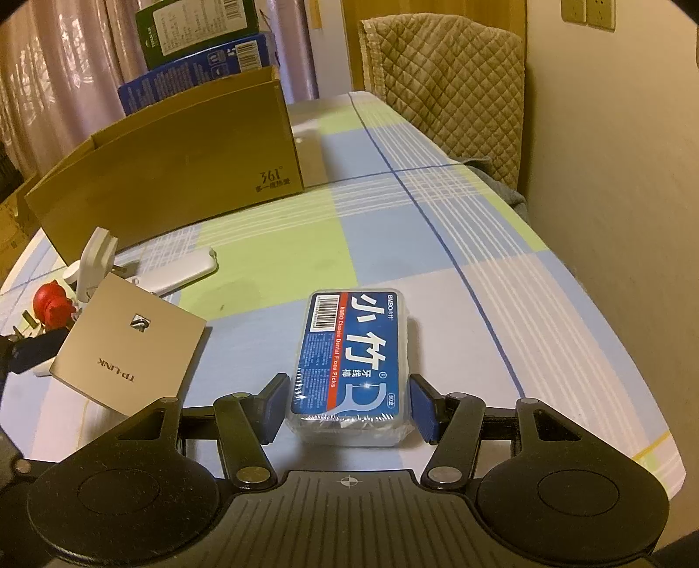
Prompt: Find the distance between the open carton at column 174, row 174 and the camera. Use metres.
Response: 0.282 metres

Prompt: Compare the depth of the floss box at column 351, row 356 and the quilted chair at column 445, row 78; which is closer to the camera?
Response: the floss box

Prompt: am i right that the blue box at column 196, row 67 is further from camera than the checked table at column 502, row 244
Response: yep

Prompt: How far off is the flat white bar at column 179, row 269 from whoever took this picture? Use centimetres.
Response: 26.4 centimetres

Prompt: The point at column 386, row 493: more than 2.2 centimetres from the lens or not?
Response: yep

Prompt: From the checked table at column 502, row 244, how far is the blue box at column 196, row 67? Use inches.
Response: 20.7 inches

